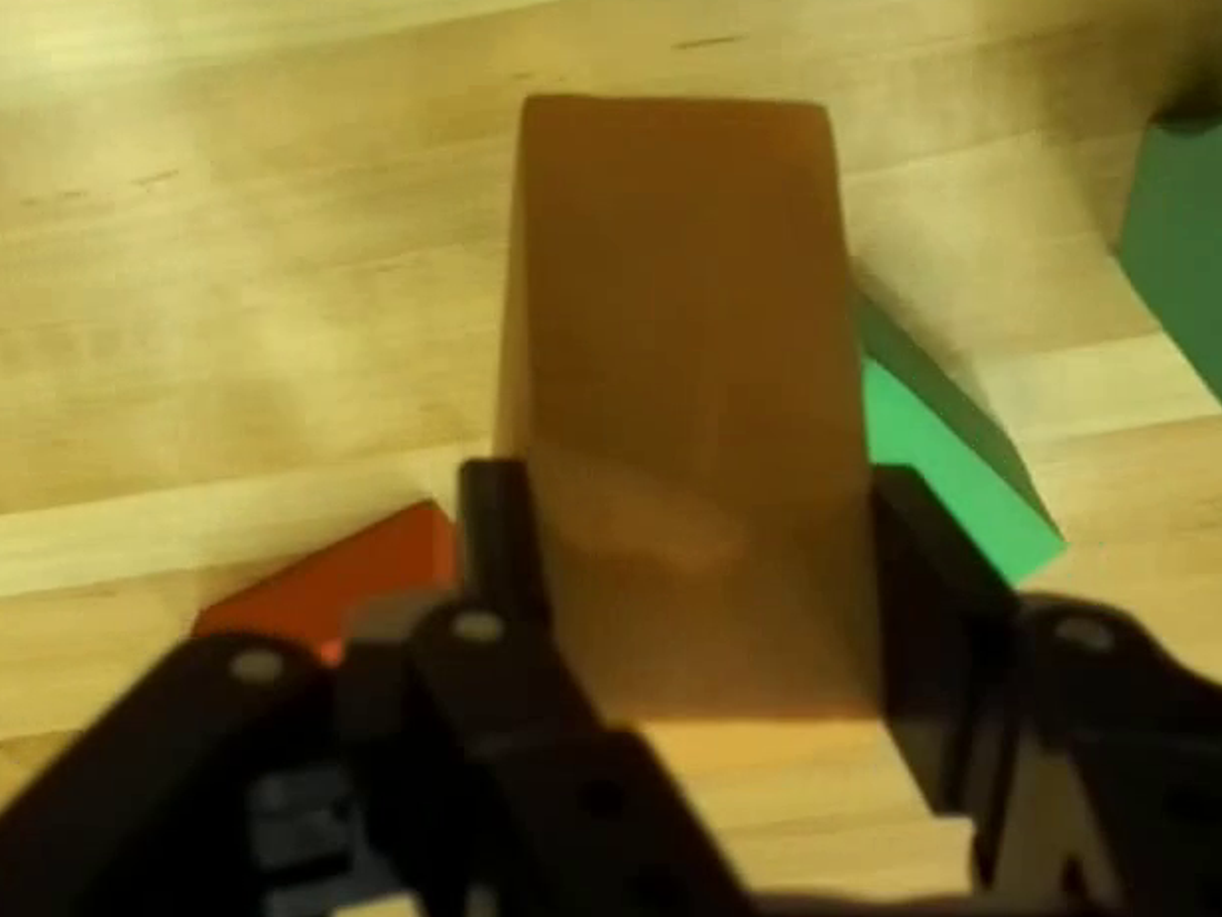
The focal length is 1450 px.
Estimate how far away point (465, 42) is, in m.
0.296
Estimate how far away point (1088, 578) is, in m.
0.376
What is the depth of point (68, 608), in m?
0.387
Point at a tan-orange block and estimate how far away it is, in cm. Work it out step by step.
Location: (683, 366)
Edge pixels: (660, 102), (700, 718)
Span in pixels = √((700 − 660)² + (718 − 102)²) = 617 px
True span ≈ 7.1 cm
Depth = focal length × true span ÷ span in pixels = 1450 × 7.1 ÷ 617 = 16.7 cm
